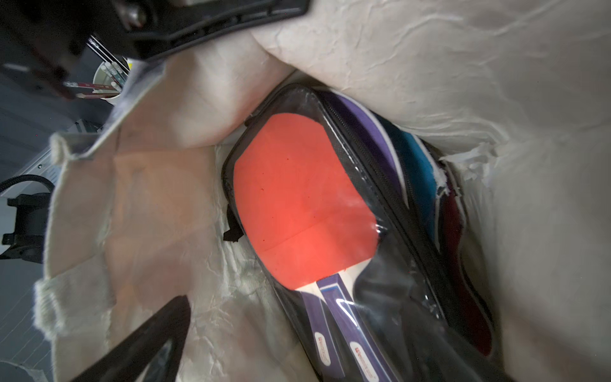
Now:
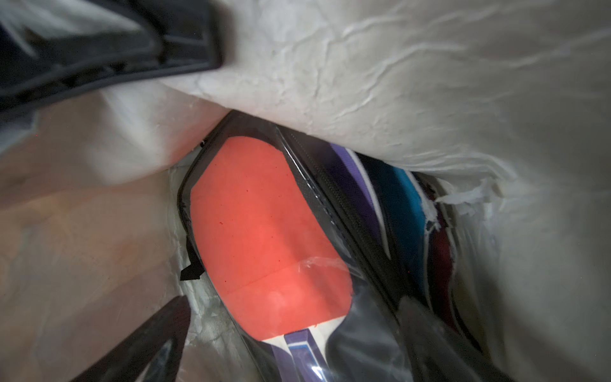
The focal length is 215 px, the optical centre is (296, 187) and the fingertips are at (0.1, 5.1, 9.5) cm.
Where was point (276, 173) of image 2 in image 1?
[315, 142]
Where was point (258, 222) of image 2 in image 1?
[296, 185]
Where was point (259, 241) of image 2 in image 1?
[296, 202]
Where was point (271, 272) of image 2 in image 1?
[306, 228]
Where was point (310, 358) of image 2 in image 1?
[340, 296]
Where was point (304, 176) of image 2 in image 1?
[340, 141]
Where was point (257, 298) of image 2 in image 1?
[292, 252]
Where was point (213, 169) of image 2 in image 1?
[257, 143]
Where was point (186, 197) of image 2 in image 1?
[230, 170]
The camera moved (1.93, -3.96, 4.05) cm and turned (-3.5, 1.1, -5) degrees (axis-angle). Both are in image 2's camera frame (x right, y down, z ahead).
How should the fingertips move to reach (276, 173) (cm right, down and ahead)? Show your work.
Same point in image 1: (315, 142)
Lens distortion: small
Corrected for the turn = (315, 142) rotated by (3.5, -1.1, 5) degrees = (316, 130)
Shift in y = 130 - 173 = -43 px
Pixels from centre = 130 - 187 = -57 px
Depth = (focal length × move down - pixels from centre × move ahead) / shift = (215 × (-3.96) - (-57) × 4.05) / (-43) = (-851.4 - (-230.85)) / (-43) = -620.55 / (-43) = 14.4 cm
Right of the camera = (x - centre x) × depth / focal length = (276 - 296) × 14.4 / 215 = -1.3 cm
Down from the camera = (y - centre y) × depth / focal length = (173 - 187) × 14.4 / 215 = -0.9 cm
From the fingertips = (right, down, depth) - fingertips = (-1.3, -0.9, 14.4) - (0.1, 5.1, 9.5) = (-1.4, -6.0, 4.9) cm
If I closed now, would that point be between the fingertips? no
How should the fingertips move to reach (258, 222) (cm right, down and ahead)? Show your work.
Same point in image 1: (296, 185)
Lens distortion: small
Corrected for the turn = (296, 185) rotated by (3.5, -1.1, 5) degrees = (293, 172)
Shift in y = 172 - 222 = -50 px
Pixels from centre = 172 - 187 = -15 px
Depth = (focal length × move down - pixels from centre × move ahead) / shift = (215 × (-3.96) - (-15) × 4.05) / (-50) = (-851.4 - (-60.75)) / (-50) = -790.65 / (-50) = 15.8 cm
Right of the camera ≈ -2.8 cm
Down from the camera ≈ 2.4 cm
From the fingertips = (right, down, depth) - fingertips = (-2.8, 2.4, 15.8) - (0.1, 5.1, 9.5) = (-2.9, -2.7, 6.3) cm
If I closed now, would that point be between the fingertips? no
